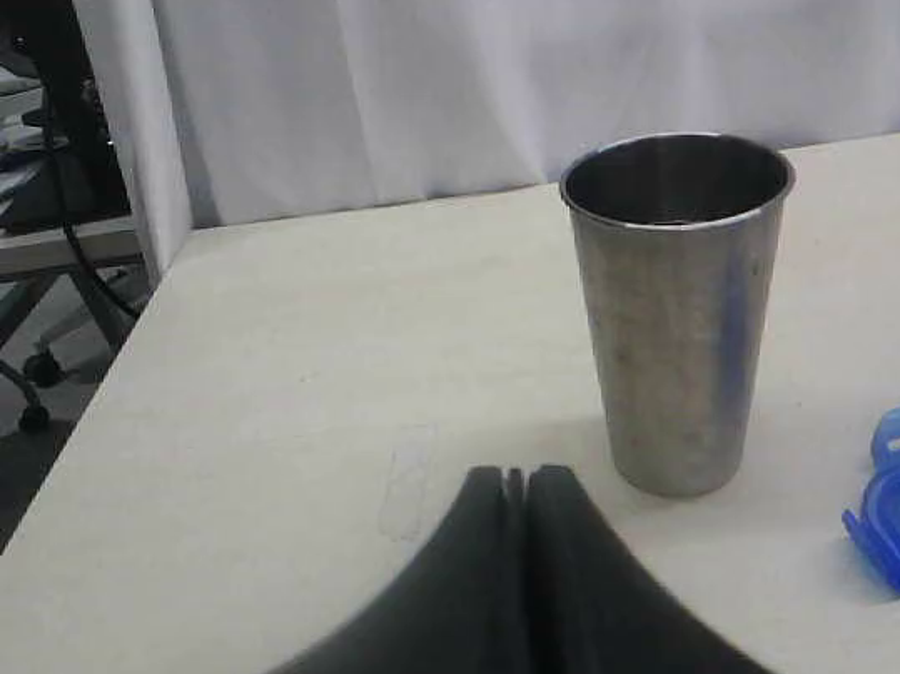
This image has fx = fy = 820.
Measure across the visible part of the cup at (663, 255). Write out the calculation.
Real span ≈ 15.5 cm
Edges: (621, 475), (686, 136)
Apparent span = √((686 − 621)² + (475 − 136)²) = 345 px
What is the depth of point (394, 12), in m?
0.61
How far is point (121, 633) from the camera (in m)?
0.35
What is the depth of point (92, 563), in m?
0.39
